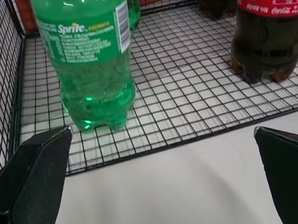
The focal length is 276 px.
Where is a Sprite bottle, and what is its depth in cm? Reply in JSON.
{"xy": [86, 41], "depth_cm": 17.1}
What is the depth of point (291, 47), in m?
0.228
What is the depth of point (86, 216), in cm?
18.1
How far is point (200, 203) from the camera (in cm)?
17.8
